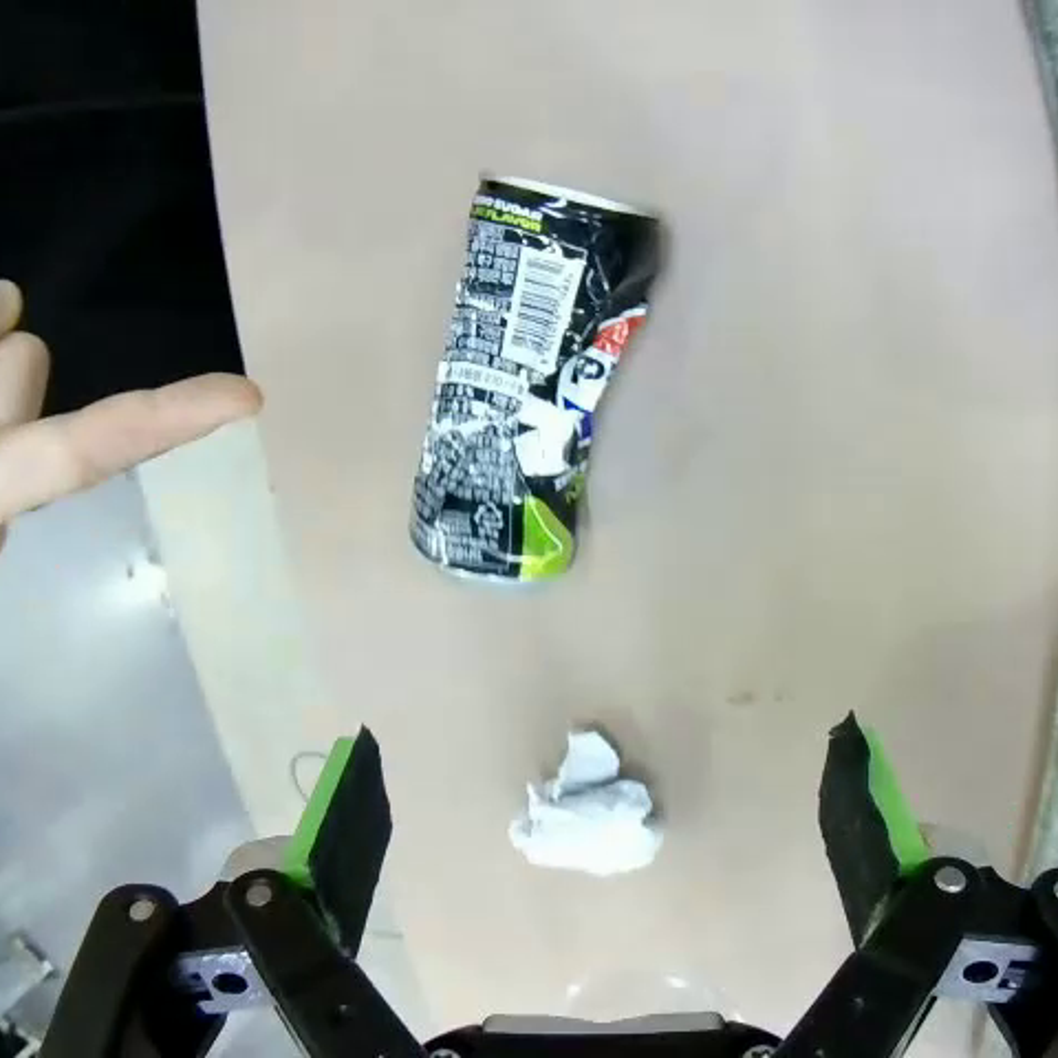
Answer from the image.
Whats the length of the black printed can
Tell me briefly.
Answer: Maybe 10.6 cm.
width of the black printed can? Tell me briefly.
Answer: Looks like 4.7 cm.
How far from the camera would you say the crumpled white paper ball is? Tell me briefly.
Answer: About 26.1 cm from the camera.
